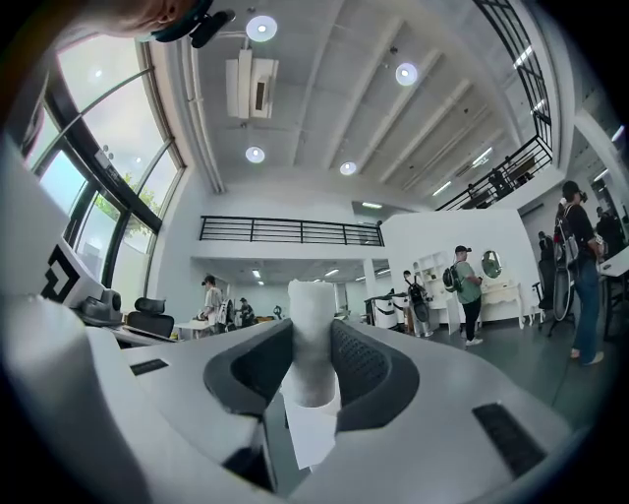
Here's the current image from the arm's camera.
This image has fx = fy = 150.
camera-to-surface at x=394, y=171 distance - 5.63 meters
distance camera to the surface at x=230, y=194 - 4.31 meters
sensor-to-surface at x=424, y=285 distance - 3.28 meters
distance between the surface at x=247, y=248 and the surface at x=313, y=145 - 4.08 meters
